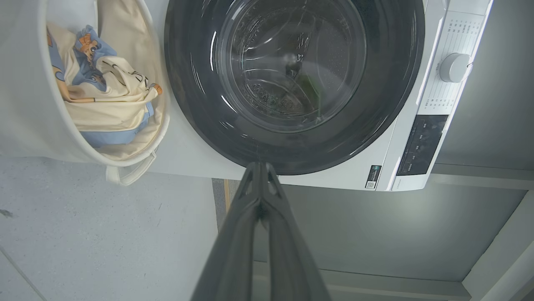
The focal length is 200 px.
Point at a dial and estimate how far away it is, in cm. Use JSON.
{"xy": [454, 67], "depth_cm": 38.5}
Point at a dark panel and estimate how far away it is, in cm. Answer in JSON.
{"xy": [421, 142], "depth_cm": 46.6}
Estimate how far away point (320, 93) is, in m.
0.462
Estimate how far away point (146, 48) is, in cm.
42.4
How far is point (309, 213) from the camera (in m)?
1.948
